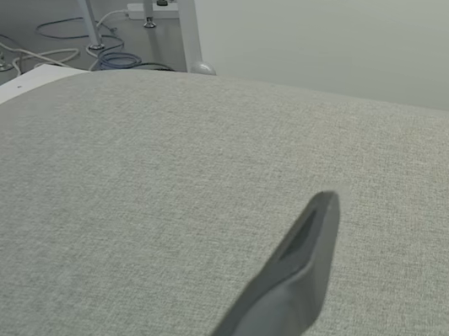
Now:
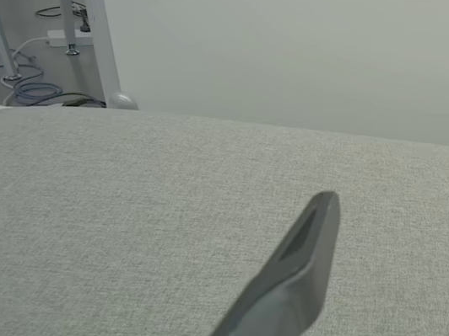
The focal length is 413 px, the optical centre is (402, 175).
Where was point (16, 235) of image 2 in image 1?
[131, 184]
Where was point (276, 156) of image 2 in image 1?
[361, 125]
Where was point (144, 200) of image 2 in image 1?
[244, 159]
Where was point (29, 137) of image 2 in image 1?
[133, 97]
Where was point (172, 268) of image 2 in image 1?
[275, 223]
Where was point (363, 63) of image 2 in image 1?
[437, 39]
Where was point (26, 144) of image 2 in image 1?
[132, 103]
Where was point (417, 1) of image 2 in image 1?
out of view
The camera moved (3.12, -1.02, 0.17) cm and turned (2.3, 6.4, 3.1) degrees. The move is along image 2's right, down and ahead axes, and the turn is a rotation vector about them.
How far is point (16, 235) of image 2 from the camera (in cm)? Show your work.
In image 1: (131, 184)
Lens distortion: too large to triangulate
Depth by eye ≈ 24.2 cm
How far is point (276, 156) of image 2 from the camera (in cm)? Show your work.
In image 1: (361, 125)
Lens distortion: small
With the camera's turn undone = (361, 125) rotated by (-2.3, -6.4, -3.1) degrees = (312, 145)
Parallax in x = 312 − 276 = 36 px
Pixels from centre = 312 − 402 = -90 px
Depth = (focal length × move right − pixels from centre × move ahead) / parallax = (413 × 3.12 − (-90) × 0.17) / 36 = (1288.56 − (-15.3)) / 36 = 1303.86 / 36 = 36.2 cm
